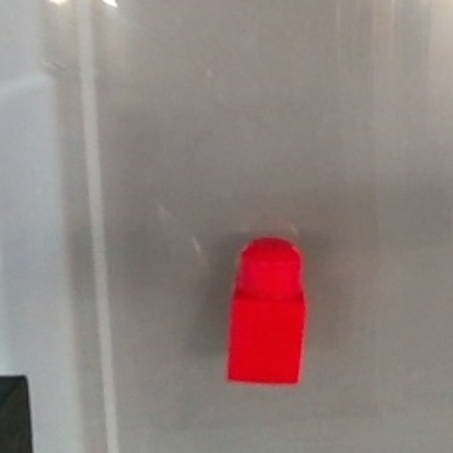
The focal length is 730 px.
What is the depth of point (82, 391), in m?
0.349
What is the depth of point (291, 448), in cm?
35.9
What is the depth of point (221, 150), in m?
0.328
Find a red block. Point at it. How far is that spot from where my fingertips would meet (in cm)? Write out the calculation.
Where the fingertips would meet: at (245, 422), depth ≈ 16.4 cm
Red block: at (268, 314), depth ≈ 30.2 cm
Ahead = object depth − fingertip depth = 30.2 − 16.4 = 13.8 cm
Right of the fingertips ≈ 0.1 cm
Down from the fingertips ≈ 0.7 cm
Distance = √(ahead² + right² + down²) = √(13.8² + 0.1² + 0.7²) = 13.8 cm
